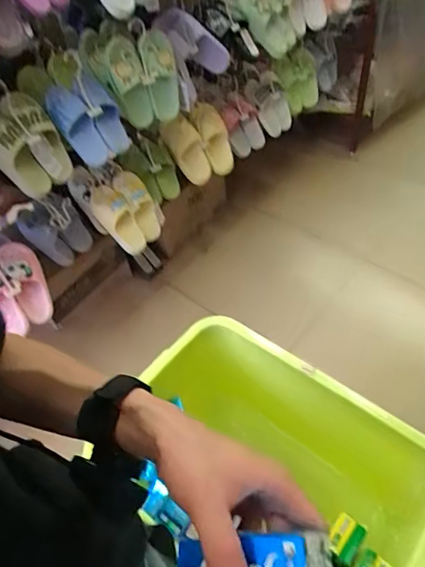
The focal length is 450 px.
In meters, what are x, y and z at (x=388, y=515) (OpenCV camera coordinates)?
(0.328, 0.430, 0.835)

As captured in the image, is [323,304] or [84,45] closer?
[84,45]

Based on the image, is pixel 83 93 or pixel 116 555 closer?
pixel 116 555

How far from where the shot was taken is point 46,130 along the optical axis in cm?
116.2

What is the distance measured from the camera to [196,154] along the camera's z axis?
5.191 ft

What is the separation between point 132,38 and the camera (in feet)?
3.938

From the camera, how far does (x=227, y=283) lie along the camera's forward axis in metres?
2.062

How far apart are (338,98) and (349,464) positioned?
173.9 centimetres

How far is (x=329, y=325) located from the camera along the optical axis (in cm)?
207.8

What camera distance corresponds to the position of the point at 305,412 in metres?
0.831

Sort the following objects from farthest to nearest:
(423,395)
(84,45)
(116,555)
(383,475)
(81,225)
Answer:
(423,395), (81,225), (84,45), (383,475), (116,555)

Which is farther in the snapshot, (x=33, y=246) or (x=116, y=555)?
(x=33, y=246)

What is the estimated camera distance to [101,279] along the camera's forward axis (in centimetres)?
174.6

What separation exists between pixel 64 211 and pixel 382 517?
3.767 ft

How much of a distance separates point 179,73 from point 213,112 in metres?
0.245

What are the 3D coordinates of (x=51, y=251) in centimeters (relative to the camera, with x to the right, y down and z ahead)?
(-49.4, -9.7, 137.9)

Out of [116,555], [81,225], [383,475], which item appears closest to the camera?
[116,555]

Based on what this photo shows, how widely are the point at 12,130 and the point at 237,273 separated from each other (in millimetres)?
1216

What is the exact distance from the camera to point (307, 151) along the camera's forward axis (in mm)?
2154

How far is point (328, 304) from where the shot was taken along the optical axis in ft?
6.893

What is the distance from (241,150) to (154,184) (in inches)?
16.43

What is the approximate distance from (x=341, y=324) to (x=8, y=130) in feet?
5.140

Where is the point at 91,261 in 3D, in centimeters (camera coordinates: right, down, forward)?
(-46.7, -8.7, 174.1)
